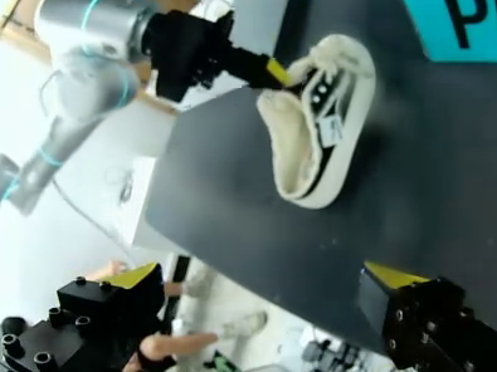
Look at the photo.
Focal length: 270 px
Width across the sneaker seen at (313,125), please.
About 13.8 centimeters.

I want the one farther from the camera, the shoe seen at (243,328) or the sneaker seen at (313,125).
The shoe.

